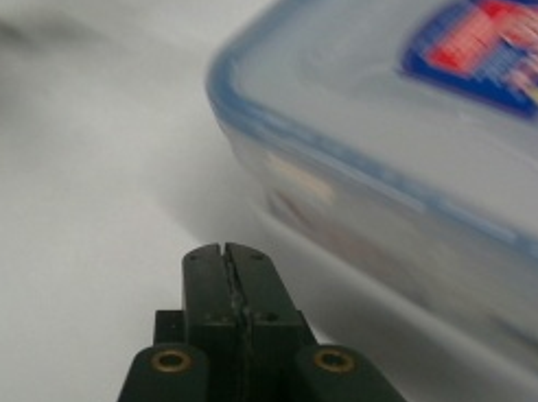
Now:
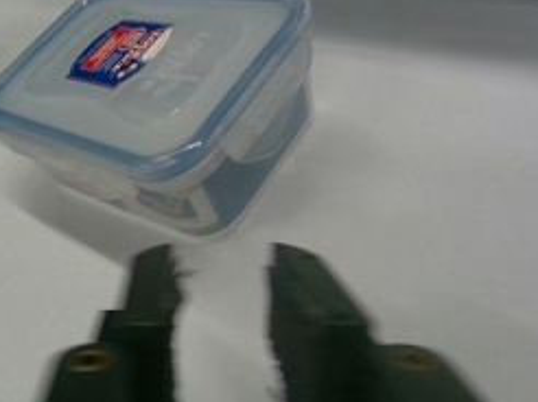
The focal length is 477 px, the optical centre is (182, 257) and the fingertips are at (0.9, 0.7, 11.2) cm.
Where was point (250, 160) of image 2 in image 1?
out of view
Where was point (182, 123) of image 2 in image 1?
out of view
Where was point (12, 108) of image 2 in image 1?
[274, 101]
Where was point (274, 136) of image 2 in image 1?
out of view
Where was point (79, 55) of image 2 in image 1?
[413, 35]
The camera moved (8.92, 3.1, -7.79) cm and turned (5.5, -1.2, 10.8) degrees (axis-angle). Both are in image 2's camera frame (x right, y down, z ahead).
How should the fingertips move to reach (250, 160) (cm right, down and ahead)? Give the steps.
In image 1: out of view, so can't triangulate
Estimated depth ≈ 17.4 cm
Right of the camera = (x − centre x) × depth / focal length = (250 − 182) × 17.4 / 477 = 2.5 cm
Down from the camera = (y − centre y) × depth / focal length = (160 − 257) × 17.4 / 477 = -3.5 cm
Offset = (right, down, depth) − fingertips = (2.5, -3.5, 17.4) − (0.9, 0.7, 11.2) = (1.6, -4.2, 6.2) cm
Would the fingertips close on that exact spot? no
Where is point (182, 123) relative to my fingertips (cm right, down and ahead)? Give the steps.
In image 1: out of view, so can't triangulate
Estimated depth ≈ 14.9 cm
Right of the camera = (x − centre x) × depth / focal length = (182 − 182) × 14.9 / 477 = 0.0 cm
Down from the camera = (y − centre y) × depth / focal length = (123 − 257) × 14.9 / 477 = -4.2 cm
Offset = (right, down, depth) − fingertips = (0.0, -4.2, 14.9) − (0.9, 0.7, 11.2) = (-0.9, -4.9, 3.7) cm
Would the fingertips close on that exact spot? no
